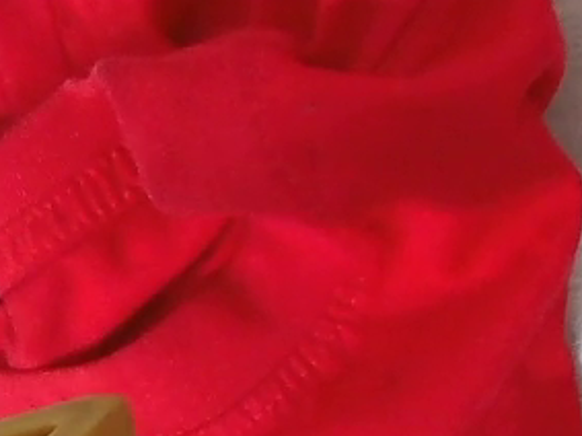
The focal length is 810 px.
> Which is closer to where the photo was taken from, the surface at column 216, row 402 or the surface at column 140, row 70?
The surface at column 140, row 70 is closest.
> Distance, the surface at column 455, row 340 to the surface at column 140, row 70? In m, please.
0.065 m or so.
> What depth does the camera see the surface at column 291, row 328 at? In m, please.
0.146 m.
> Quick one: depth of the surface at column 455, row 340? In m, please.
That's 0.130 m.
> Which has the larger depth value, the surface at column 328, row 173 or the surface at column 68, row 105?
The farther one is the surface at column 68, row 105.
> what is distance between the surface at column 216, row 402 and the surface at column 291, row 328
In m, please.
approx 0.019 m
